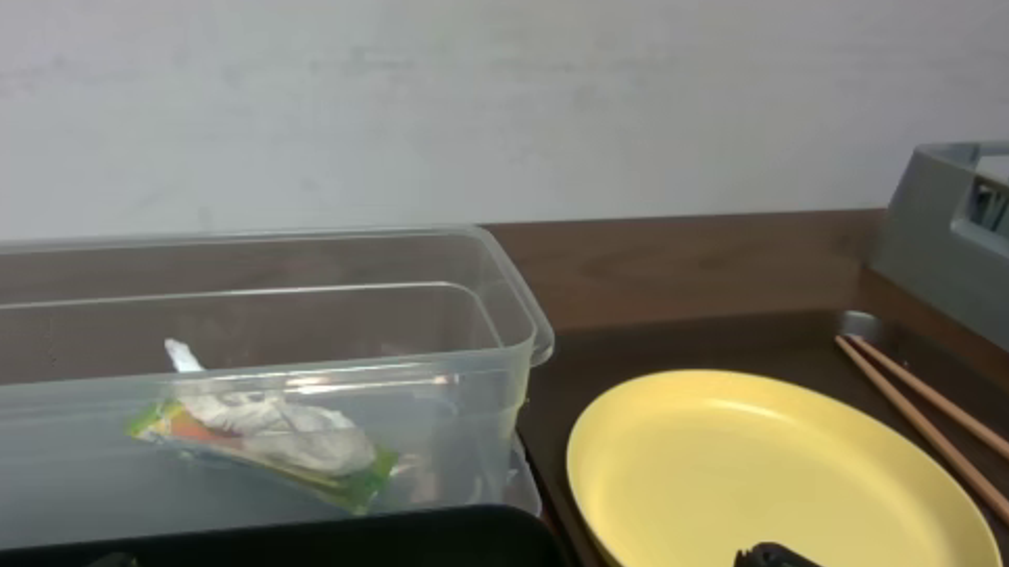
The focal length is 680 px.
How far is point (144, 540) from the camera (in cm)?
25.0
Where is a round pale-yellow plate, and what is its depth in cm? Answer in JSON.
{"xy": [726, 461], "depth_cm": 35.2}
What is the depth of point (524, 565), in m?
0.272
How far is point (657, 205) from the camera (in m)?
0.650
